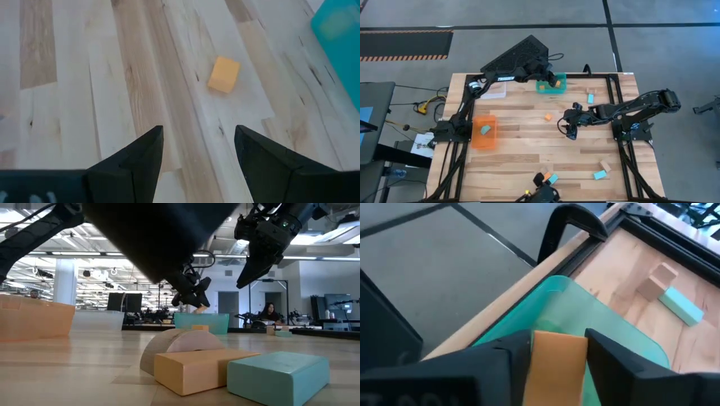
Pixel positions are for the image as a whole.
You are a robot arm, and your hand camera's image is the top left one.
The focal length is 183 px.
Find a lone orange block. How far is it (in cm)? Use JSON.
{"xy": [224, 73], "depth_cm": 21.3}
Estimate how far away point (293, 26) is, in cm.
27.5
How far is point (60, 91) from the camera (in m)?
0.23
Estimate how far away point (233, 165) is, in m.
0.21
